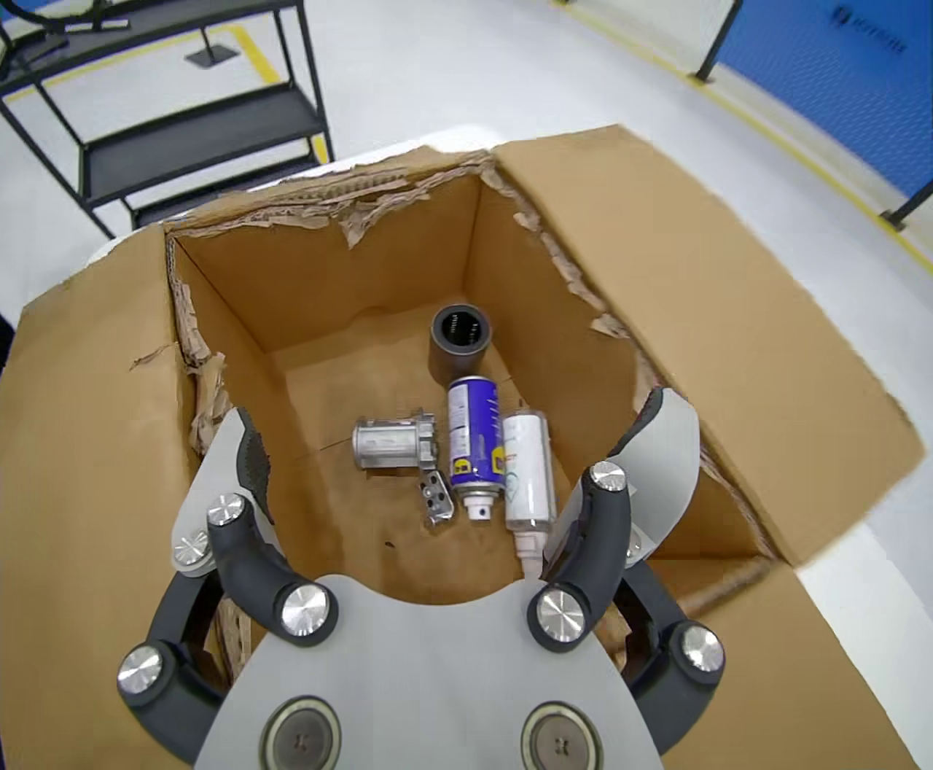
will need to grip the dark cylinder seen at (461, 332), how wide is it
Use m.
About 0.046 meters, judging by the image.

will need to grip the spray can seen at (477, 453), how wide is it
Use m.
About 0.042 meters, judging by the image.

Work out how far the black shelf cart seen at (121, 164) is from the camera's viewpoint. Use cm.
The depth is 101.8 centimeters.

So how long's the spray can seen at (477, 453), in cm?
I'd put the spray can seen at (477, 453) at 11.3 centimeters.

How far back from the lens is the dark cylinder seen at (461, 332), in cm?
Around 32.0 centimeters.

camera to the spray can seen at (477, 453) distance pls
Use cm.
Around 27.3 centimeters.

